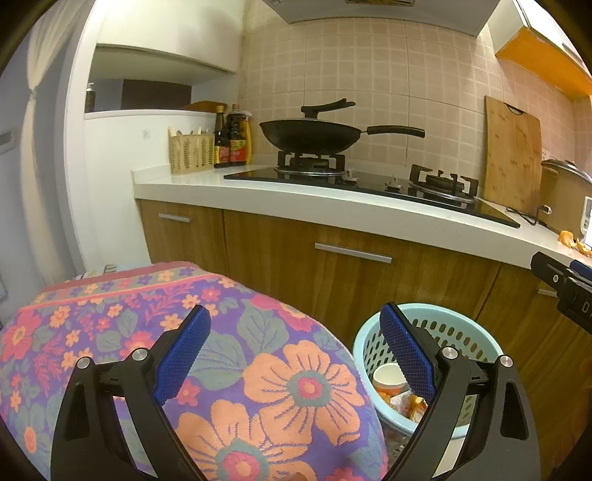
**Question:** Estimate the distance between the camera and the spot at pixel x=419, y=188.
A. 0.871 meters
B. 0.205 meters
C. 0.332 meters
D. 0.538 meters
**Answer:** D

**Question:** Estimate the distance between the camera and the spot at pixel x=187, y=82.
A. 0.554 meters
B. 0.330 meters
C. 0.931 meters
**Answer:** C

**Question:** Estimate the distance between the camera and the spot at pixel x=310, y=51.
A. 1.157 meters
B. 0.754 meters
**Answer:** B

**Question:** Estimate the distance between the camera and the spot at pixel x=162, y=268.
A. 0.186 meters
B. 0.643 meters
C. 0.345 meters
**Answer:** C

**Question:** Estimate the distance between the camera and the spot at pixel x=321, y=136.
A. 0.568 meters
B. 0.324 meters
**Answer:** A

